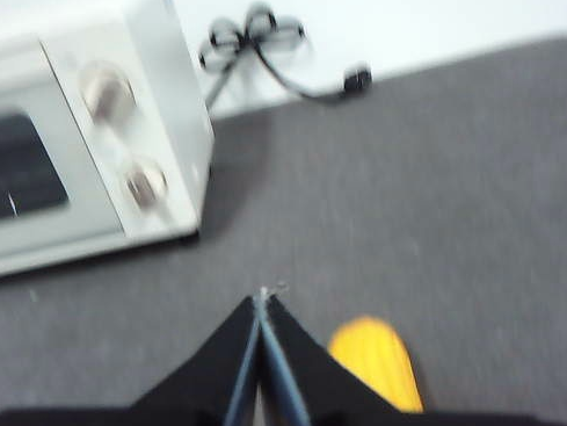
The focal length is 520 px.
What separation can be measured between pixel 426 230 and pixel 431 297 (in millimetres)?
79

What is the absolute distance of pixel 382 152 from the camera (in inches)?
21.91

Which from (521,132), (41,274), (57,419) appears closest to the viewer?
(57,419)

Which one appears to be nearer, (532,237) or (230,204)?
(532,237)

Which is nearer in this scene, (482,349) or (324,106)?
(482,349)

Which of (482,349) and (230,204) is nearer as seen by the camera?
(482,349)

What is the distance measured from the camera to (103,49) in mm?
365

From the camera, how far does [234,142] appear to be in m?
0.666

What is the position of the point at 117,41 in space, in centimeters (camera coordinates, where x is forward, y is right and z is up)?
(36.3, -11.7, 12.1)

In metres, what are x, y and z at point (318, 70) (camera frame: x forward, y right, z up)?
(0.757, 0.050, 0.207)

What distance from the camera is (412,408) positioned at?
10.07 inches

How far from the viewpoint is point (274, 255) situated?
434 mm

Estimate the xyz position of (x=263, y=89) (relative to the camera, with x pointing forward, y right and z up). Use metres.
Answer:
(0.766, -0.029, 0.181)

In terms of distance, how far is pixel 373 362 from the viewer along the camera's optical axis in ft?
0.899

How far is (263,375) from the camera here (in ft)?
0.371

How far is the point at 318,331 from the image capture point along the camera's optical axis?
351 millimetres

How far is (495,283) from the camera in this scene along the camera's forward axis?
1.172ft

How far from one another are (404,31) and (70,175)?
0.525 metres

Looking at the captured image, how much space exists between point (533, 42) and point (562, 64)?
4.32 inches

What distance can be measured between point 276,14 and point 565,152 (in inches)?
16.22

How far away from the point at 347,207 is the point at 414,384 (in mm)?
219

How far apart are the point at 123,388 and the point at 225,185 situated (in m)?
0.270

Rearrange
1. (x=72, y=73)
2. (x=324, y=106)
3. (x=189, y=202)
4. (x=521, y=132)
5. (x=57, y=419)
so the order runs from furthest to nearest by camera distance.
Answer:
(x=324, y=106) > (x=521, y=132) > (x=189, y=202) > (x=72, y=73) > (x=57, y=419)
